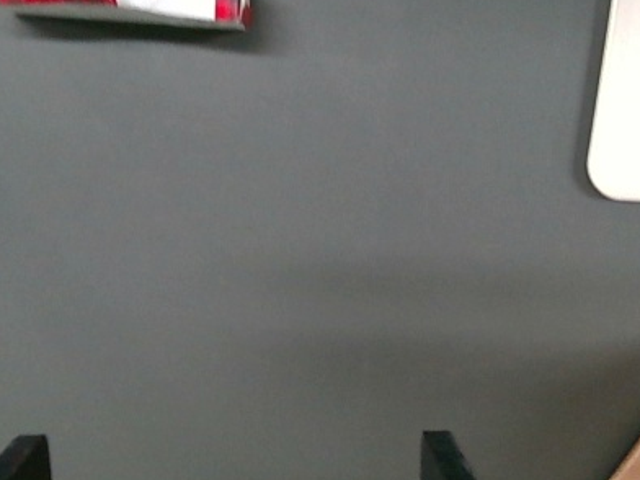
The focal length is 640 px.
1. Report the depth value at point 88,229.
The camera is 60.0 centimeters from point 88,229.
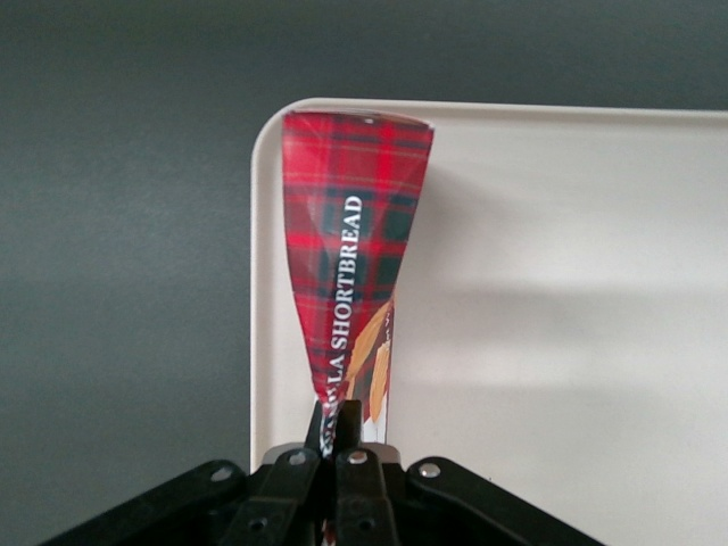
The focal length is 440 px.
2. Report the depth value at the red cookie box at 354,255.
The camera is 12.2 centimeters from the red cookie box at 354,255.
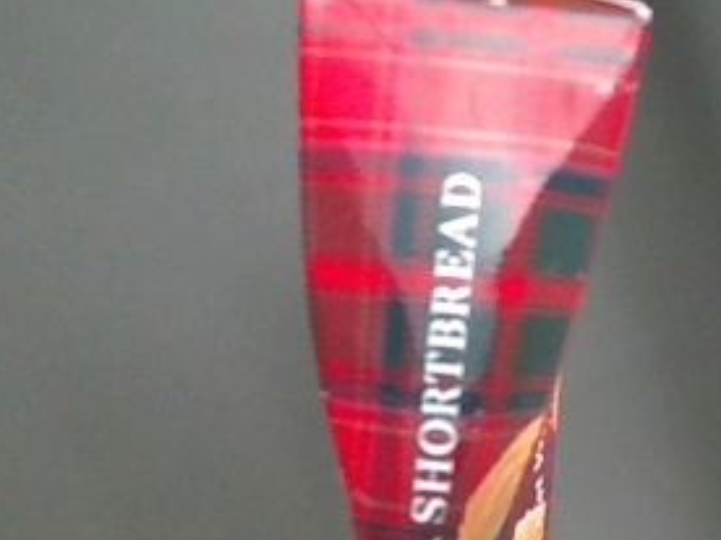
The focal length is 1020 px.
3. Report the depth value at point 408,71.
The camera is 11.8 centimeters from point 408,71.
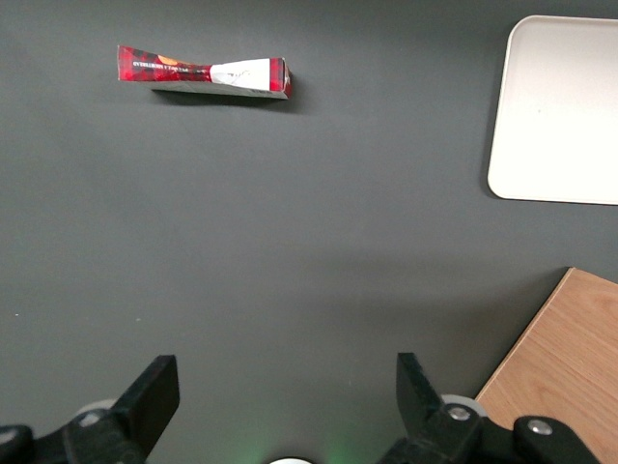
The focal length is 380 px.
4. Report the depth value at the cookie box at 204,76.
The camera is 46.6 centimeters from the cookie box at 204,76.
